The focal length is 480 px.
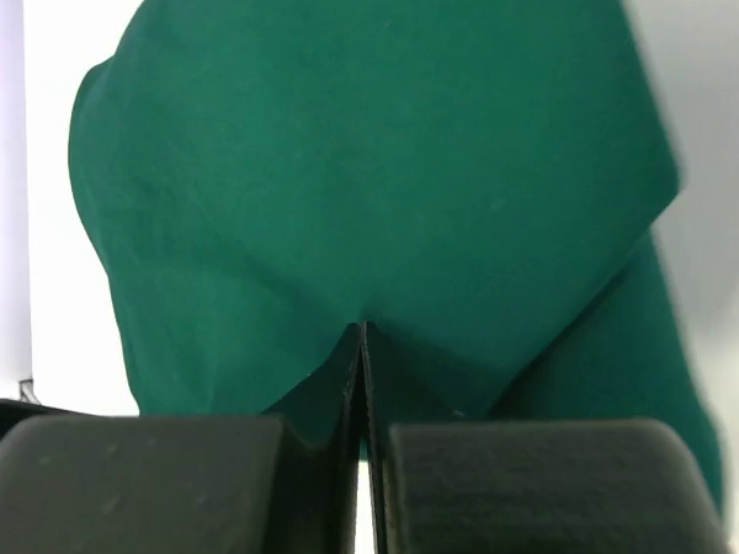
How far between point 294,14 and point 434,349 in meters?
0.121

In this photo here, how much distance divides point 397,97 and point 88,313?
433 millimetres

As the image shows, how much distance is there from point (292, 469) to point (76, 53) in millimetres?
526

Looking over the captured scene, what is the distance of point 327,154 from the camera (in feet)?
0.522

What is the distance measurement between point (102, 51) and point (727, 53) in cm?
43.5

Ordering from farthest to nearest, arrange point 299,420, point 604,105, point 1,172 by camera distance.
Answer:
point 1,172 > point 604,105 > point 299,420

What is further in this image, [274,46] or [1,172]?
[1,172]

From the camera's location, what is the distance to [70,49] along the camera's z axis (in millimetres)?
443

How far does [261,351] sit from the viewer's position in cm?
18.2

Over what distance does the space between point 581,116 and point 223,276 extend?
13.8 cm

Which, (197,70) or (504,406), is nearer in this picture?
(504,406)

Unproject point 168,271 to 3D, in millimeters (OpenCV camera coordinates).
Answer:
(-89, -2, 209)

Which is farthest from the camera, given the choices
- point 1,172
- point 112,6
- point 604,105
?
point 1,172

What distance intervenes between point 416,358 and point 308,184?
69mm

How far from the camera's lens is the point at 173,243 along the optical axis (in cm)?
20.6

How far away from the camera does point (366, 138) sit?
0.151 metres

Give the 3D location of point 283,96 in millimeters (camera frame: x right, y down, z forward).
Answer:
(-30, -63, 167)

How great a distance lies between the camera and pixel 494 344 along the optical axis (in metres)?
0.136

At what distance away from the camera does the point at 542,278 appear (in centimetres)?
12.9

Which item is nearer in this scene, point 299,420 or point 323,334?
point 299,420

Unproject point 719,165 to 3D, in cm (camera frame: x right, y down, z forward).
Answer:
(9.1, -2.9, 12.3)

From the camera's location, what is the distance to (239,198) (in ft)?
0.594

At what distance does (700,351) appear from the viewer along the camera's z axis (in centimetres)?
12.9
